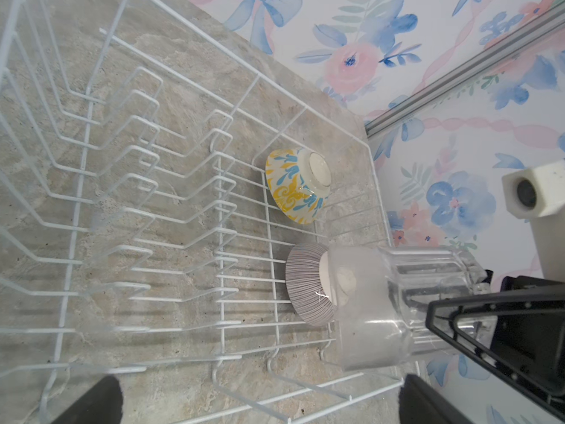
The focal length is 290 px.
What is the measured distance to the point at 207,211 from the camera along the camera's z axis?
358 mm

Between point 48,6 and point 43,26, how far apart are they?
27 millimetres

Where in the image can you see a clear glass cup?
[381,305]

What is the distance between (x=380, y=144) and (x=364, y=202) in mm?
283

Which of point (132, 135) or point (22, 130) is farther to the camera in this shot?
point (132, 135)

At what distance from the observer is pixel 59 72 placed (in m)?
0.28

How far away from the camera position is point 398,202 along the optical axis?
83.7cm

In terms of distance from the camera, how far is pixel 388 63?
0.70m

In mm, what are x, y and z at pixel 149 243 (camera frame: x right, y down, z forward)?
(-133, 30, 275)

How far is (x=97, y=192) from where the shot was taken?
270mm

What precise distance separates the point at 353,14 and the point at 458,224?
1.652 ft

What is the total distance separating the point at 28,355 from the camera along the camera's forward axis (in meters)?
0.20

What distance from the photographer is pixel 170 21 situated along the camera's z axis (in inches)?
16.51

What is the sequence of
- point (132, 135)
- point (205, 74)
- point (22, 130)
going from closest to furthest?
point (22, 130)
point (132, 135)
point (205, 74)

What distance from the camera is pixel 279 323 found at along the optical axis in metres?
0.37

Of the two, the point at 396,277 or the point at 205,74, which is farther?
the point at 205,74

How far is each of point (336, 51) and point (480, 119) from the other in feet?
1.26

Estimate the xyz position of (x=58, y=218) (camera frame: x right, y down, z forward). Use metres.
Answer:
(-0.199, 0.005, 0.239)
